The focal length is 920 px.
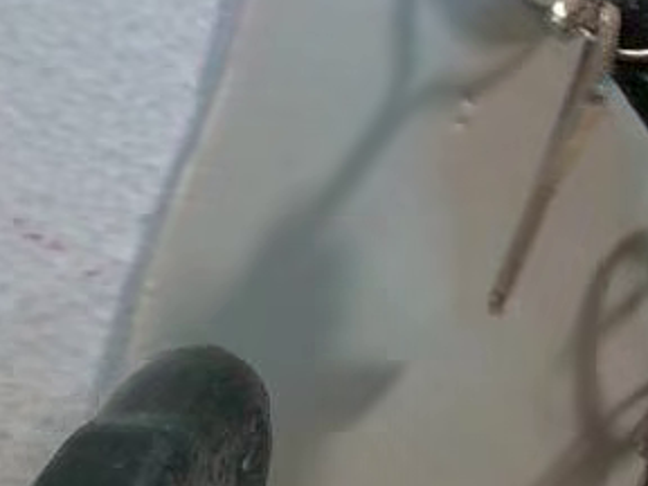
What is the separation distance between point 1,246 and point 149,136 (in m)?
0.030

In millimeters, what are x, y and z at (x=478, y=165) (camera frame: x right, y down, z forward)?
(29, -14, 171)

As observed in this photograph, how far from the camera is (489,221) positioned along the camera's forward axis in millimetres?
175

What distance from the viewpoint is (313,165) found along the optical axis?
166 mm

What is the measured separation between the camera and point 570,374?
0.188 metres

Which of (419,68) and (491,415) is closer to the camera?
(419,68)

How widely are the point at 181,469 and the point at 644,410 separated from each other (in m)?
0.149

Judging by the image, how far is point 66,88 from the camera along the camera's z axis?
0.157 m

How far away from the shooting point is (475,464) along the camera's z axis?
0.619 ft

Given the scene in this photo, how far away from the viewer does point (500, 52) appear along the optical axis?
0.166m

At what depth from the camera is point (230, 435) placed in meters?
0.088

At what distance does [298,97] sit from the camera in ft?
0.534

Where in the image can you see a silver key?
[547,176]

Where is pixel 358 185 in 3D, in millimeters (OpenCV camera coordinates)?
(7, -10, 168)

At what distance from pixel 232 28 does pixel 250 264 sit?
41 mm

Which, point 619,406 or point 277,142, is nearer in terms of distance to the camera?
point 277,142

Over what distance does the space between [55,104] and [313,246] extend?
0.158ft

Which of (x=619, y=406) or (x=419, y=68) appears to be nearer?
(x=419, y=68)
